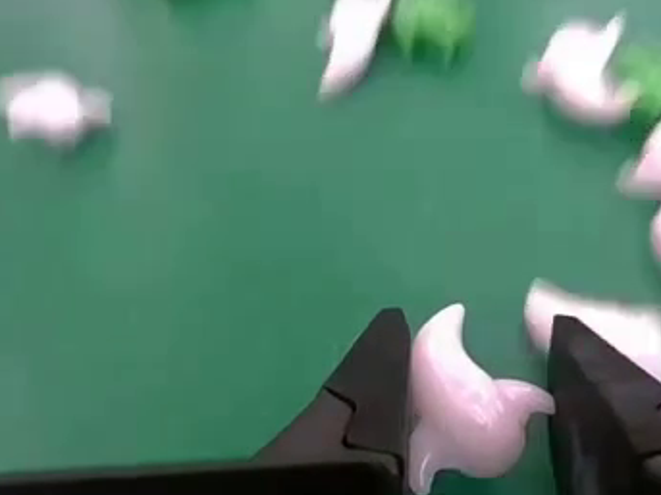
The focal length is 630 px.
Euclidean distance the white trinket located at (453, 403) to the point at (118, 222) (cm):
11
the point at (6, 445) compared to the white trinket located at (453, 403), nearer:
white trinket located at (453, 403)
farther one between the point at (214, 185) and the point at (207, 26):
point at (207, 26)
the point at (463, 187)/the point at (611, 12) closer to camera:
point at (463, 187)
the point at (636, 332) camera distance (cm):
11
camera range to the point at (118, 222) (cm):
17
